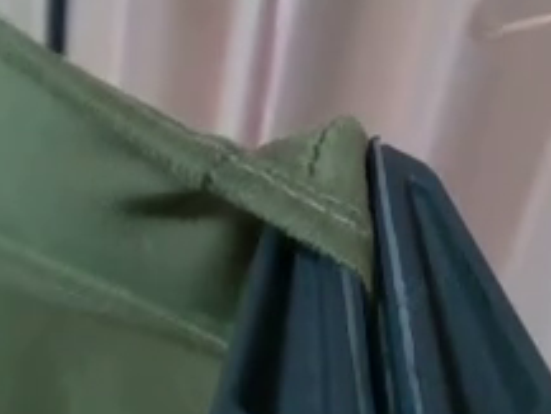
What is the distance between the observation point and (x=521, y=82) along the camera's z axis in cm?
67.7

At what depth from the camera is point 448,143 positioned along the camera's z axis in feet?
2.46

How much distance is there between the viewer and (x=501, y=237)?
0.76 metres

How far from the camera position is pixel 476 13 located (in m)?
0.68

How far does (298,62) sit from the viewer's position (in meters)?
0.83

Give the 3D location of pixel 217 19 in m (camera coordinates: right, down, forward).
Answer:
(-0.060, -0.203, 0.900)

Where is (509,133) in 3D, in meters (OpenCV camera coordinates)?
(0.202, -0.063, 0.704)

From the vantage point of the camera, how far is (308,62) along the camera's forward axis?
2.694 feet

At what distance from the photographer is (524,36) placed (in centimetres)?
66.0

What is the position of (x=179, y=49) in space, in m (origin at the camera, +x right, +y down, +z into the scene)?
(-0.108, -0.181, 0.961)

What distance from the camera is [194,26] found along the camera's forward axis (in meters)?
0.93

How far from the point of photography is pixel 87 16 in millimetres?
1016
